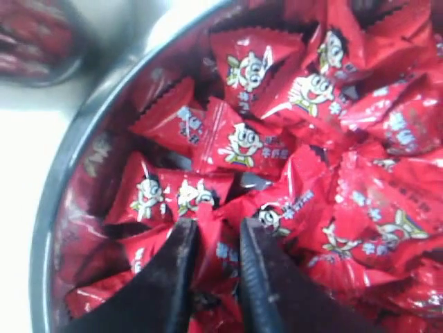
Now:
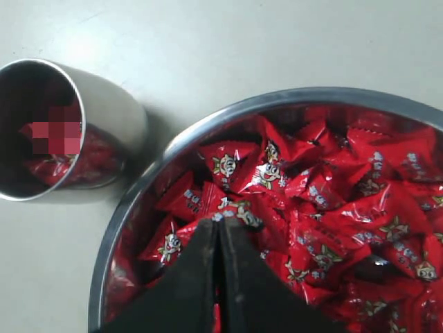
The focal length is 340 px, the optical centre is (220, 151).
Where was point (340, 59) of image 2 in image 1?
out of view
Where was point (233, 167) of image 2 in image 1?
[260, 76]
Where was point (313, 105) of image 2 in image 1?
out of view
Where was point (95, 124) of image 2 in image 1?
out of view
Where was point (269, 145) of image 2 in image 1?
[329, 40]
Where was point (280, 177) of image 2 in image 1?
[334, 99]
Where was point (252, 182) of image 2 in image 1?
[287, 103]
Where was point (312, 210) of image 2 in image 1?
[379, 153]
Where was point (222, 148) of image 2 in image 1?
[245, 42]
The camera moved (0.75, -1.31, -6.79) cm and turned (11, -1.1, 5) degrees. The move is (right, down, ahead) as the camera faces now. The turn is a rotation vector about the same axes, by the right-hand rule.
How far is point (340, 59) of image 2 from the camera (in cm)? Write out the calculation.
Same point in image 1: out of view, so can't triangulate
Depth by eye ≈ 19.7 cm
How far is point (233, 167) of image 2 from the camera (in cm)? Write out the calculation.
Same point in image 1: (260, 76)
Lens distortion: small
Corrected for the turn = (260, 76) rotated by (-11, 1.1, -5) degrees = (262, 139)
Parallax in x = 262 - 233 = 29 px
Pixels from centre = 262 - 220 = 42 px
Depth = (focal length * move right - pixels from centre * move ahead) / parallax = (340 * 0.75 - 42 * (-6.79)) / 29 = (255 - (-285.18)) / 29 = 540.18 / 29 = 18.6 cm
